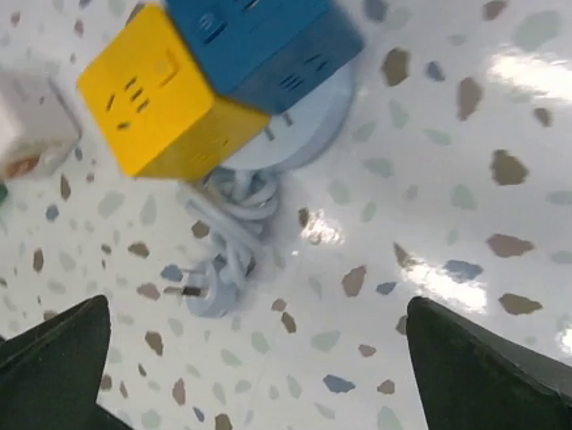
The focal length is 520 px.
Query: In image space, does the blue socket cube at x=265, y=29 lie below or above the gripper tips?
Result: above
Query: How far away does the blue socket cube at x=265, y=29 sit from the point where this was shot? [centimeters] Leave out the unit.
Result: 20.4
